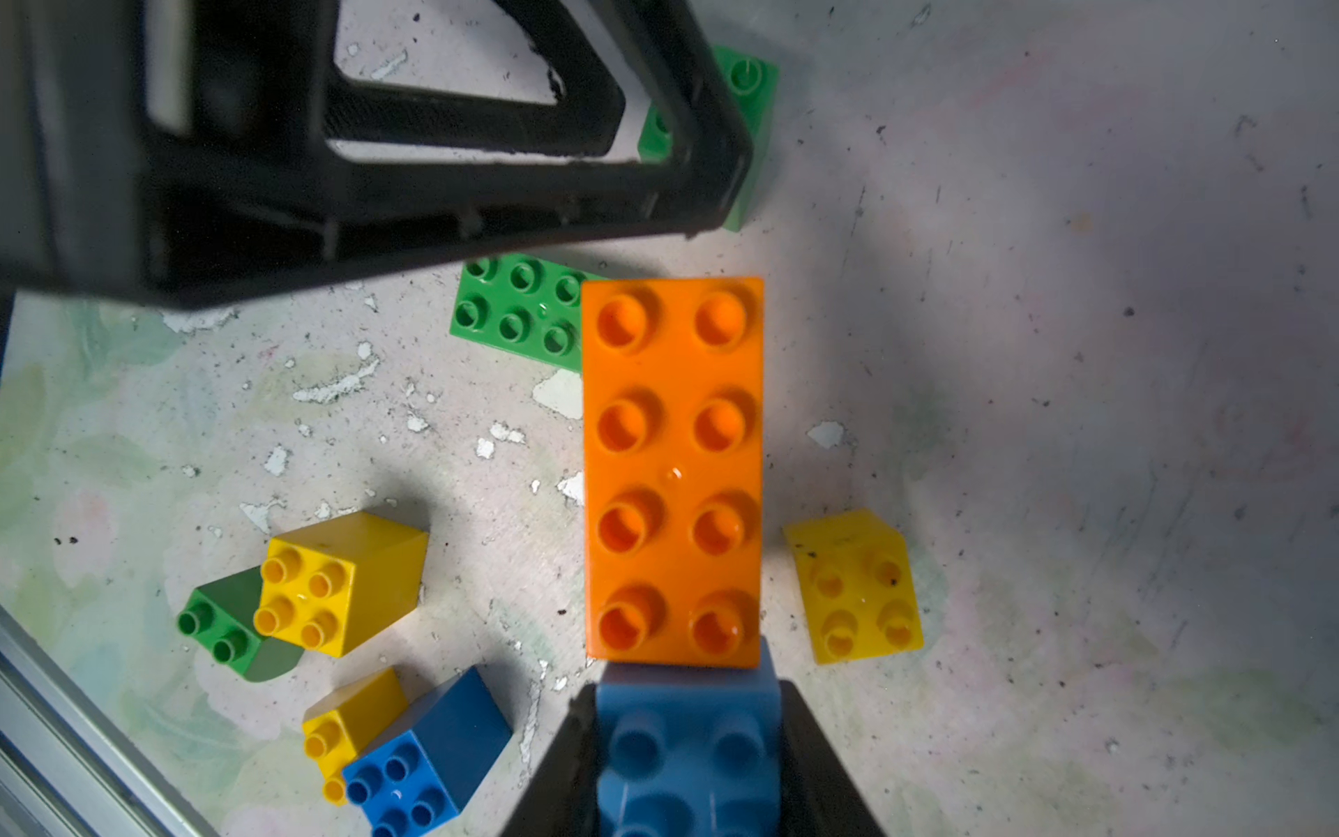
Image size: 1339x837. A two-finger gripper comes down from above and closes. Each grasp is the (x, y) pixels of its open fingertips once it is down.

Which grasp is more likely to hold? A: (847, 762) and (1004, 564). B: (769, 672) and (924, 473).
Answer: B

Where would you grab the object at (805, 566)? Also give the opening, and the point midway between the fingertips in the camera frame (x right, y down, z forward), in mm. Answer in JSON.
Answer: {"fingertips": [[760, 586], [921, 555]], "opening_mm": 55, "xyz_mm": [57, 45, 165]}

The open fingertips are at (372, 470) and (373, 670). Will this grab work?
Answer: Yes

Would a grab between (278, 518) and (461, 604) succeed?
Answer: Yes

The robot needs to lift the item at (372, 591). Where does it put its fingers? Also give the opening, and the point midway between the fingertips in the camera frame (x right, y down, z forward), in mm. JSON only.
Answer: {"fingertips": [[361, 679], [382, 461]], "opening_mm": 81, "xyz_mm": [-118, 50, 183]}

